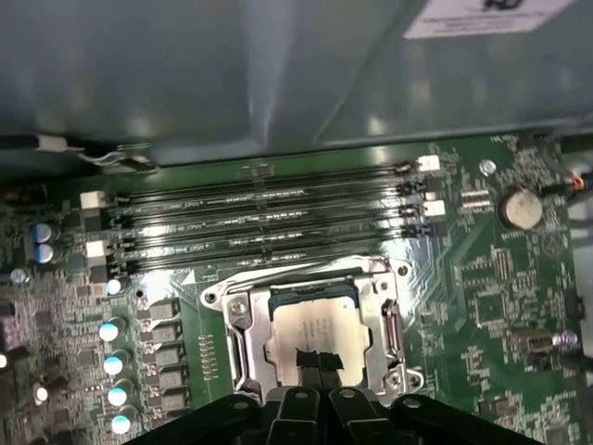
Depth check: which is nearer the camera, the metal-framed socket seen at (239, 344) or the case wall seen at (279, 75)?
the case wall

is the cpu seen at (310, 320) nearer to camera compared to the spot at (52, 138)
no

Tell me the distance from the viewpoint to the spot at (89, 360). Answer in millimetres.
168 millimetres

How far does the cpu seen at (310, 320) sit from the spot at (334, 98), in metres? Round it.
0.10 metres

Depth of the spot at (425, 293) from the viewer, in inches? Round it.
7 inches

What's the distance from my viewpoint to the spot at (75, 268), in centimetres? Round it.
17 centimetres

